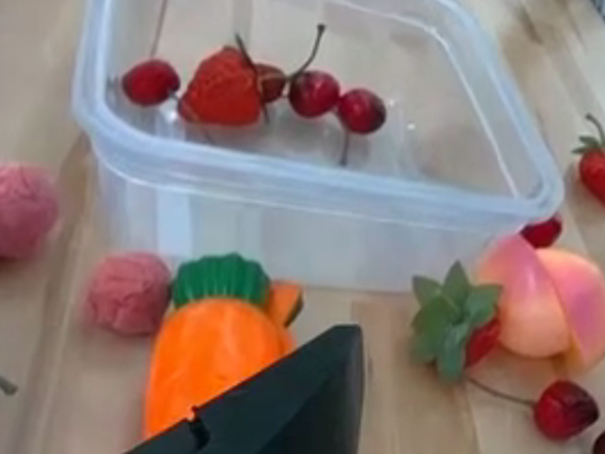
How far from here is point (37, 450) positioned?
0.219 metres

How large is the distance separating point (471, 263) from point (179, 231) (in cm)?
10.9

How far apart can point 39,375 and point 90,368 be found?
13 millimetres

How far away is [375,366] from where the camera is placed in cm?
26.8

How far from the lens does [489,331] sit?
0.265 metres

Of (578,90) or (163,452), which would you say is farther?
(578,90)

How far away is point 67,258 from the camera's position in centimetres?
27.0

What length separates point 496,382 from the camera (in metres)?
0.276

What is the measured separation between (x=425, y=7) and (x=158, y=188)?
184mm

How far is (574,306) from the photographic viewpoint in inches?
10.54

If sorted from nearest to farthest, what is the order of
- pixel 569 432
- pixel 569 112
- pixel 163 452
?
pixel 163 452
pixel 569 432
pixel 569 112

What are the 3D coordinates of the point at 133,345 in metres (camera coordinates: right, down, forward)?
(-0.051, 0.038, 0.251)

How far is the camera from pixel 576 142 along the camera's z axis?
445 millimetres

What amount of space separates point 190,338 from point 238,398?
5.36 inches

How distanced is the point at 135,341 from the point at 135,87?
0.124 meters

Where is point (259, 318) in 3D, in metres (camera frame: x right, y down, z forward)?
(-0.012, 0.027, 0.227)

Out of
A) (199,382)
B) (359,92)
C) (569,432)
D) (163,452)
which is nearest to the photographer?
(163,452)

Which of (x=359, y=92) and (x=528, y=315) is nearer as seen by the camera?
(x=528, y=315)

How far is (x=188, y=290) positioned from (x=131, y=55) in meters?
0.159

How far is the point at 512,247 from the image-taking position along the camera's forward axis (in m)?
0.286

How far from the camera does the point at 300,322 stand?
0.274 meters

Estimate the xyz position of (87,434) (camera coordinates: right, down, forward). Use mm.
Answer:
(-58, 59, 226)

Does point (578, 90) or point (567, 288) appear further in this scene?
point (578, 90)
